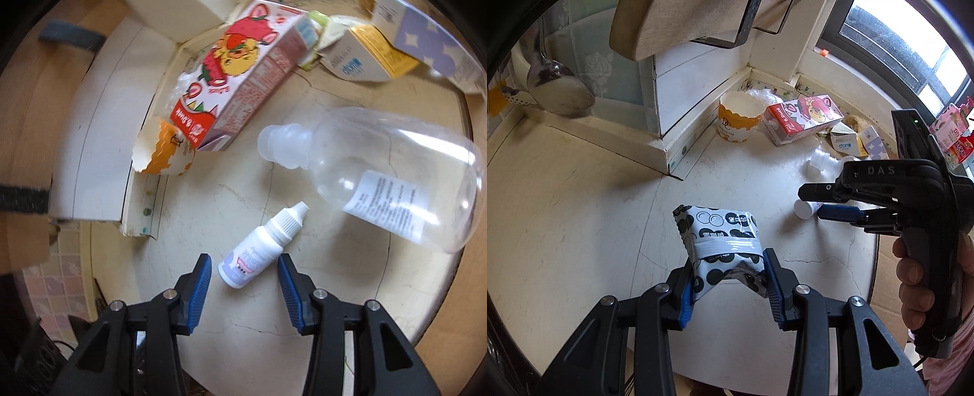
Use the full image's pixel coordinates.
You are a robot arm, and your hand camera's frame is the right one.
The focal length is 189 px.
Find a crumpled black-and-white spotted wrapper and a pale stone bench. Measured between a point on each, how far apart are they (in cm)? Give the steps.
Crumpled black-and-white spotted wrapper: at (721, 244), depth: about 9.3 cm
Pale stone bench: at (578, 220), depth: about 15.8 cm
Offset in the image plane: about 16.2 cm
Depth offset = 15.8 - 9.3 = 6.5 cm
Total distance = sqrt(offset in the image plane^2 + depth offset^2) = sqrt(16.2^2 + 6.5^2) = 17.5 cm
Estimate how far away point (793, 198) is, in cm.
21.8
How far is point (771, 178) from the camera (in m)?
0.22
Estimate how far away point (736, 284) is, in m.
0.16
